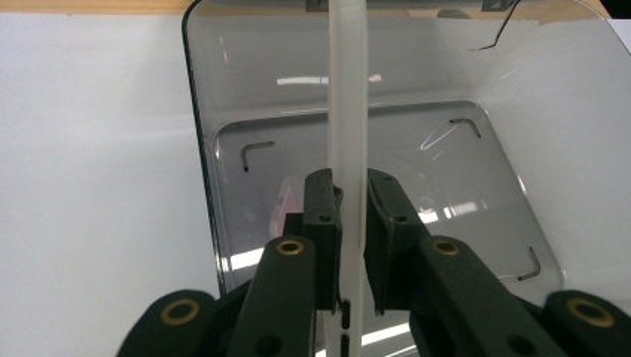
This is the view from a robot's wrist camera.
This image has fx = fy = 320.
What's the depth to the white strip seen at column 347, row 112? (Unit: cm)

9.1

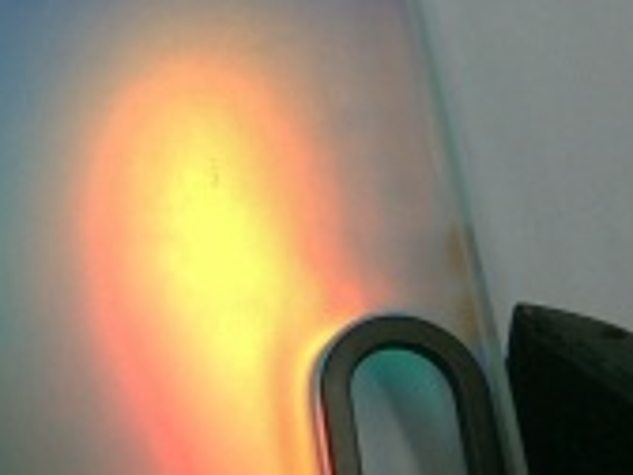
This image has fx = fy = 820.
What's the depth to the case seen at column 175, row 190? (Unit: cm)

10.4

